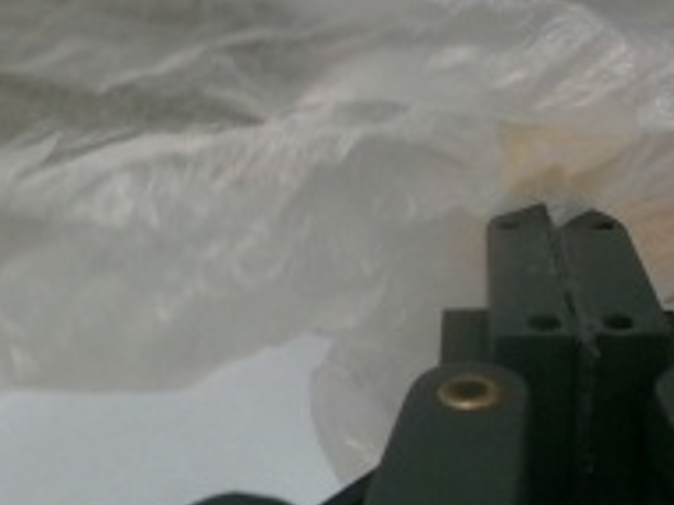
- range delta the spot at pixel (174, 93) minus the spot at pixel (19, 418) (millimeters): -216
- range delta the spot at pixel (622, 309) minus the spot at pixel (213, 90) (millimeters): -59
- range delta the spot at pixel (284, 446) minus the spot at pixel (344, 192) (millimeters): 195
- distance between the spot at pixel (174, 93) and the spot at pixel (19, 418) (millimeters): 258
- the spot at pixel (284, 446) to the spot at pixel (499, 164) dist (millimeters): 228
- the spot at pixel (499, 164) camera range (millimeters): 126
